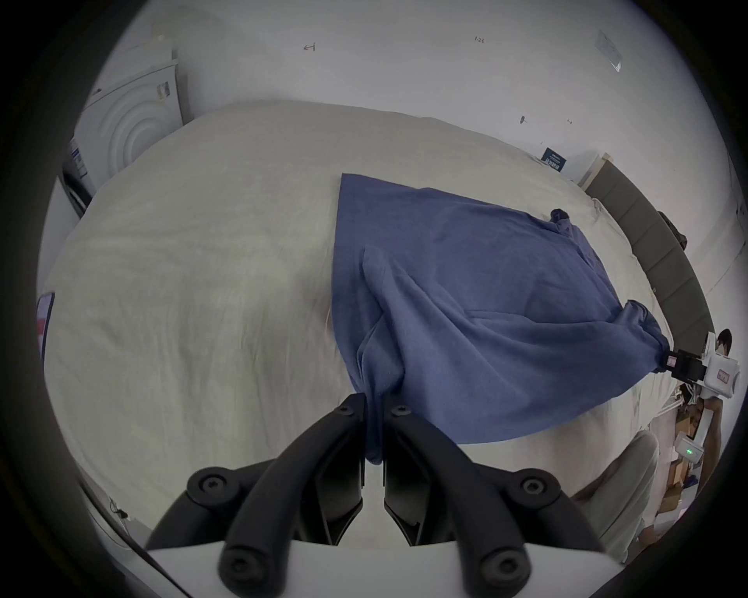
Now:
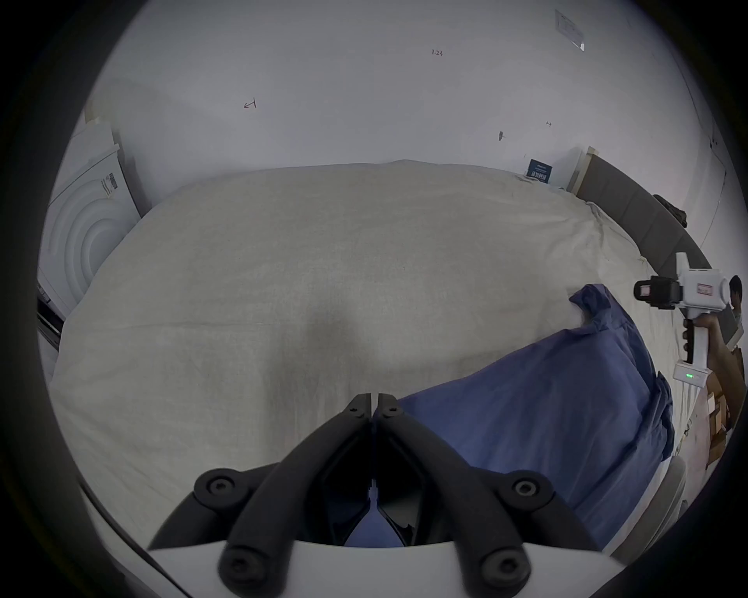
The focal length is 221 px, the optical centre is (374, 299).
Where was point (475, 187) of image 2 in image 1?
[487, 148]
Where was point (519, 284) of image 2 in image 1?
[504, 199]
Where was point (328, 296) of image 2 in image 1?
[363, 162]
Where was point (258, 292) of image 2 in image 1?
[312, 153]
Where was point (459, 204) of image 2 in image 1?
[469, 151]
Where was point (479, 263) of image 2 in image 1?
[474, 179]
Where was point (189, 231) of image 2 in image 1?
[247, 125]
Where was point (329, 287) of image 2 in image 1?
[364, 159]
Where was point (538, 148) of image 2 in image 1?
[556, 140]
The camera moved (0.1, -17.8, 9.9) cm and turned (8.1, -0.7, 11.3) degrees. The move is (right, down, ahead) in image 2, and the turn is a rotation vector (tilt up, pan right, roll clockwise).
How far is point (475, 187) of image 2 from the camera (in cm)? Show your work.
Same point in image 1: (487, 148)
Lens distortion: too large to triangulate
Depth by eye ≈ 57.0 cm
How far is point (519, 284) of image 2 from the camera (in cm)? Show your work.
Same point in image 1: (504, 199)
Lens distortion: too large to triangulate
Depth by eye ≈ 30.5 cm
